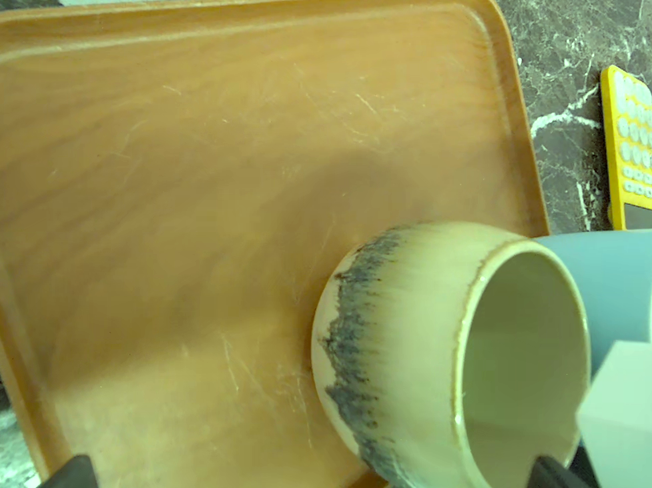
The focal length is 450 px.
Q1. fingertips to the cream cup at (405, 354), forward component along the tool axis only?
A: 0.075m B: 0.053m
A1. B

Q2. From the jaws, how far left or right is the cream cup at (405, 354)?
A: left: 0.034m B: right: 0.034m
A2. B

